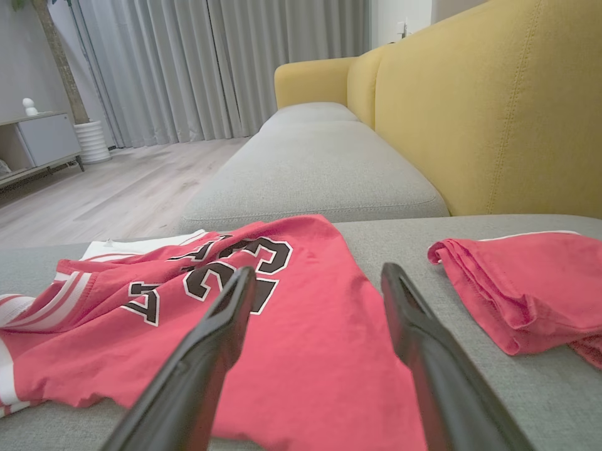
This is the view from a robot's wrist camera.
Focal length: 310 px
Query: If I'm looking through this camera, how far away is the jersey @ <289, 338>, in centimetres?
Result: It's roughly 21.8 cm from the lens.
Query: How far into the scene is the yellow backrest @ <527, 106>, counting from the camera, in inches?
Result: 18.1 in.
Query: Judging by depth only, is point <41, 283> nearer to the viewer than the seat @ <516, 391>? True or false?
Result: false
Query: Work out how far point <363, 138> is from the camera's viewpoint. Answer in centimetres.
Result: Maybe 104.2 cm.
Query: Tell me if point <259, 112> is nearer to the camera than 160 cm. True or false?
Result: false
